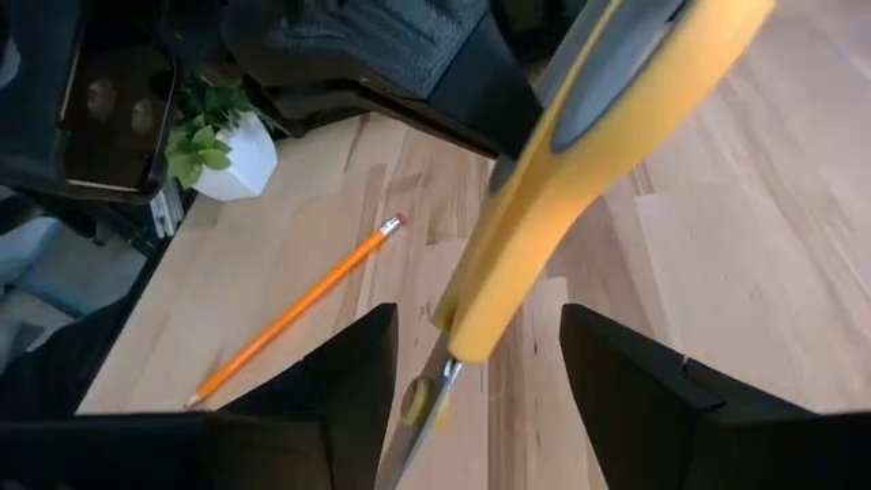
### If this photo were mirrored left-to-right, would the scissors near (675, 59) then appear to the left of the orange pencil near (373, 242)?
yes

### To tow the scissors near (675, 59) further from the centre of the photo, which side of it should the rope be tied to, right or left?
right

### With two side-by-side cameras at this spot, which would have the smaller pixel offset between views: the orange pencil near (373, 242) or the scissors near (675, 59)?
the orange pencil

